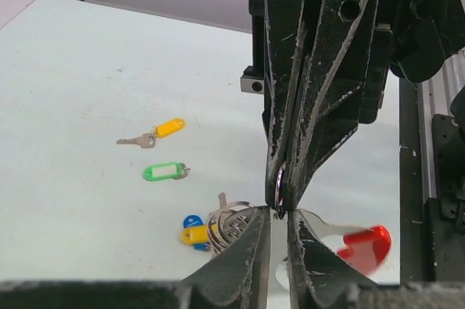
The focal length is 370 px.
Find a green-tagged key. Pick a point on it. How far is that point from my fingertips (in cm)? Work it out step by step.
Where the fingertips would meet: pixel (276, 218), depth ~ 14.9 cm
Green-tagged key: pixel (173, 170), depth ~ 49.1 cm
Ahead = object depth - fingertip depth = 49.1 - 14.9 = 34.2 cm
Right of the fingertips ~ -14.0 cm
Down from the fingertips ~ -2.2 cm
Total distance = sqrt(ahead**2 + right**2 + down**2) = sqrt(34.2**2 + (-14.0)**2 + (-2.2)**2) = 37.0 cm
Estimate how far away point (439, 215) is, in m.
0.493
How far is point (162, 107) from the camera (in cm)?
56.2
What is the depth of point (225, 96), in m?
0.591
